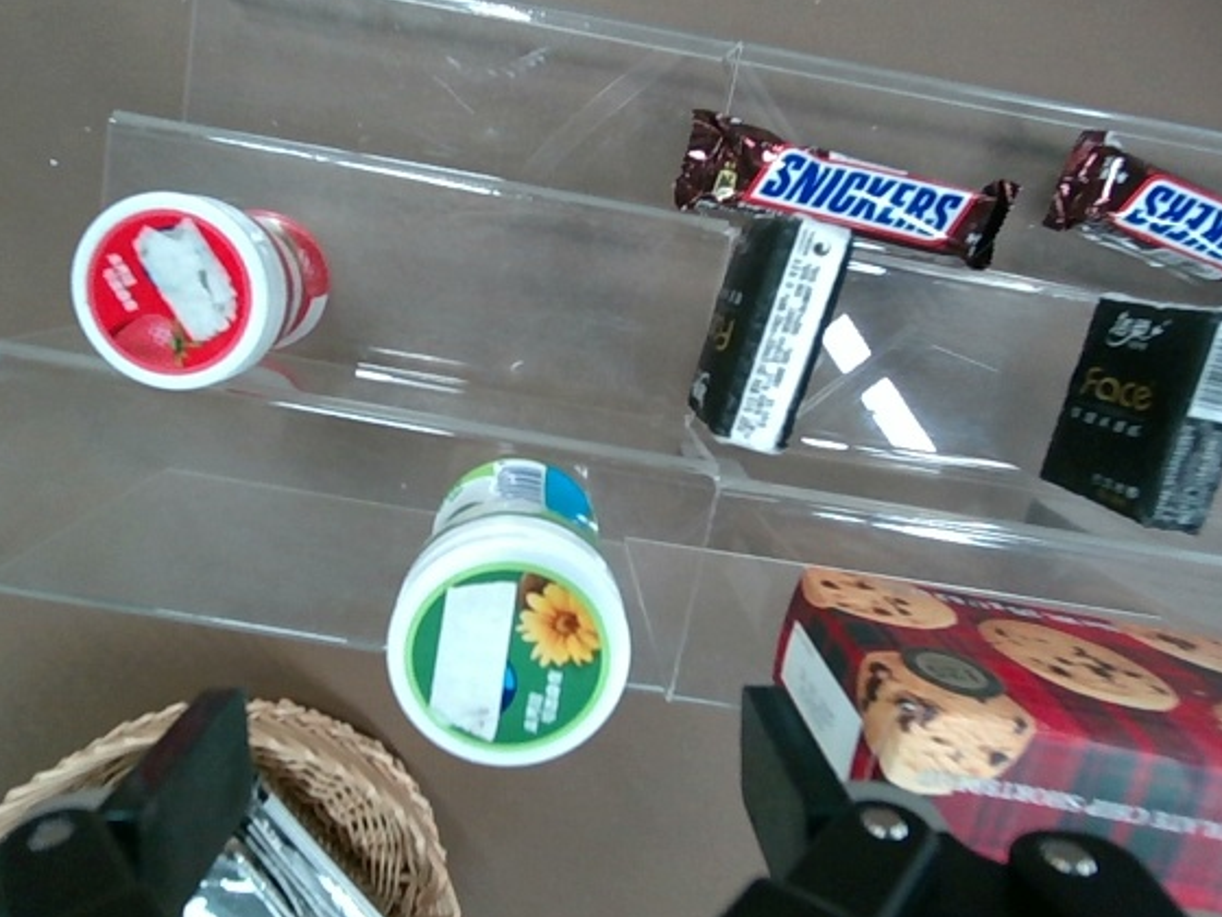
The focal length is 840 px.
the red-lidded white canister at (188, 284) how wide Approximately 5.1 cm.
the depth at the red-lidded white canister at (188, 284)? Approximately 22.9 cm.
